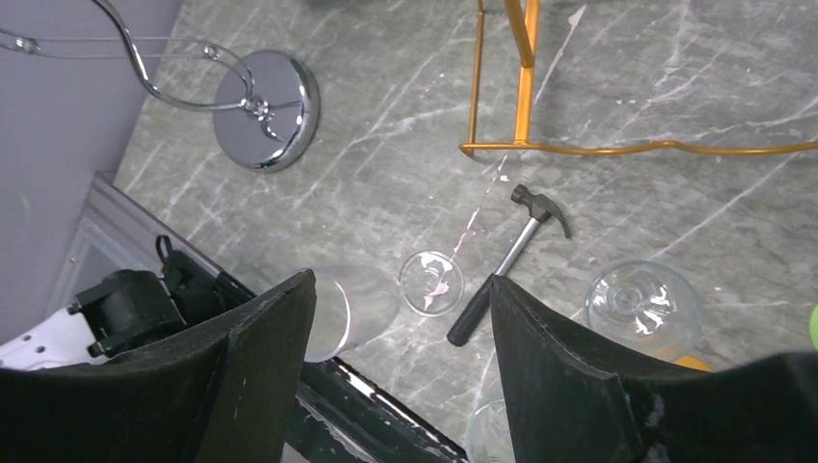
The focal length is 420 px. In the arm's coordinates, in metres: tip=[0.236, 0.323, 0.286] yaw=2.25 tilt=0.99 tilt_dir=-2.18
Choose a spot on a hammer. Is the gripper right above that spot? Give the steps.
Hammer: at (511, 251)
Where the gripper would land: (521, 266)
Gap right in the image ~ -0.007 m
Gap up in the image ~ 0.013 m
Image right, in the arm's axes = (cos(yaw), sin(yaw)) = (cos(2.25), sin(2.25)) = (-0.628, 0.778)
Image up, in the arm's axes = (-sin(yaw), cos(yaw)) = (-0.778, -0.628)
Move = gap right * image right + gap up * image up = -0.007 * (-0.628, 0.778) + 0.013 * (-0.778, -0.628) = (-0.006, -0.014) m
Target = tip + move = (0.236, 0.323) + (-0.006, -0.014) = (0.230, 0.309) m
Distance to move = sqrt((-0.006)**2 + (-0.014)**2) = 0.015 m
Lined up (within 0.02 m)? 0.015 < 0.02, so yes
